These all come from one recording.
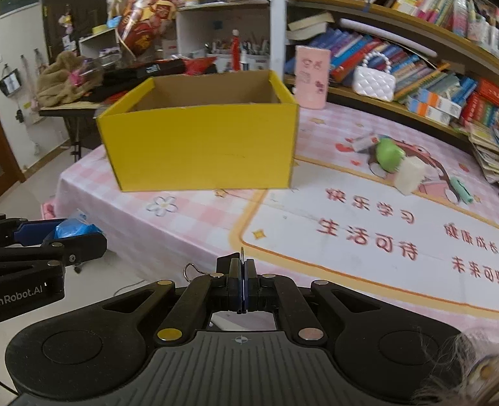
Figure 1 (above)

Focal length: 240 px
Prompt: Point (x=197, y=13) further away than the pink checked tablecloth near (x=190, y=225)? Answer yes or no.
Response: yes

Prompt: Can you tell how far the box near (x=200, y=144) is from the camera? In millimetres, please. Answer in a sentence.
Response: In this image, the depth of the box near (x=200, y=144) is roughly 269 mm.

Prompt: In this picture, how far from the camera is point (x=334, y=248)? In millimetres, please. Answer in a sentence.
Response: Seen from the camera, point (x=334, y=248) lies at a depth of 246 mm.

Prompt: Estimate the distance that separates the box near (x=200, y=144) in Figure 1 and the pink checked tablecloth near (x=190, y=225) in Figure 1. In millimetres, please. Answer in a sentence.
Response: The 3D distance between the box near (x=200, y=144) in Figure 1 and the pink checked tablecloth near (x=190, y=225) in Figure 1 comes to 93 mm.

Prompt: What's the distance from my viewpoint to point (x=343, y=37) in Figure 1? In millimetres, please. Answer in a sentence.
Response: The estimated depth of point (x=343, y=37) in Figure 1 from the camera is 560 mm.

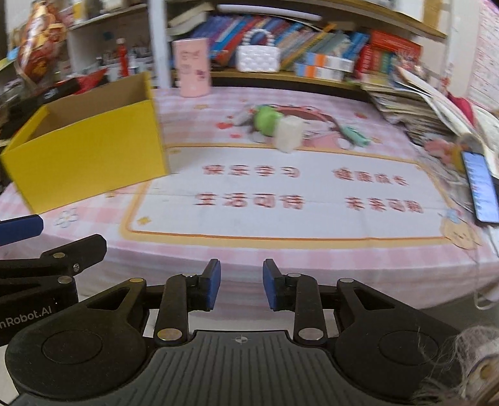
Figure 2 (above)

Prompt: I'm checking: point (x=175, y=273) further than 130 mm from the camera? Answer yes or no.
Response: yes

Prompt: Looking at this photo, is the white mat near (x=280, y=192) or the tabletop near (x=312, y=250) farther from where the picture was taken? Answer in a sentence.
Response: Comparing the tabletop near (x=312, y=250) and the white mat near (x=280, y=192), the more distant object is the white mat.

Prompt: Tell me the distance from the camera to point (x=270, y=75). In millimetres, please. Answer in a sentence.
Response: Point (x=270, y=75) appears at a camera distance of 646 mm.

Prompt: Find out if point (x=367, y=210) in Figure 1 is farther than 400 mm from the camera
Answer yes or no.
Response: no

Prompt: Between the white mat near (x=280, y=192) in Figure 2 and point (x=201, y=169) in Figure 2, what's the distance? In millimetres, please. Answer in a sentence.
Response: The real-world distance between the white mat near (x=280, y=192) in Figure 2 and point (x=201, y=169) in Figure 2 is approximately 122 mm.

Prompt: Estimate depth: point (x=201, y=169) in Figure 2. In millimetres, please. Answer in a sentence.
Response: The depth at point (x=201, y=169) in Figure 2 is 348 mm.

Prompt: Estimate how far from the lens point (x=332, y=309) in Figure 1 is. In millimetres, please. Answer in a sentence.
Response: Point (x=332, y=309) in Figure 1 appears at a camera distance of 70 mm.

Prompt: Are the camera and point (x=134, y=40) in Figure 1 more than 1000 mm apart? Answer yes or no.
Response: no

